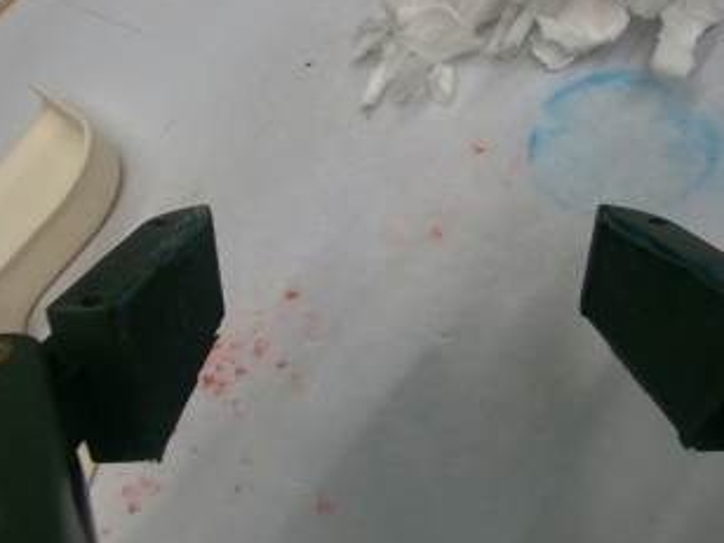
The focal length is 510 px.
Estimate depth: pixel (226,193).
I'd estimate 18.0 cm.

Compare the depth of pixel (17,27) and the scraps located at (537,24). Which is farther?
Looks like pixel (17,27).

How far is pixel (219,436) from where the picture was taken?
Its depth is about 13.8 cm.

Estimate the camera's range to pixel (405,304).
Roughly 13.5 cm.

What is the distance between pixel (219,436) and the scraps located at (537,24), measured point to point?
Around 15.4 cm, point to point.

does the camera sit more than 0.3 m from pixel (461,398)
No.

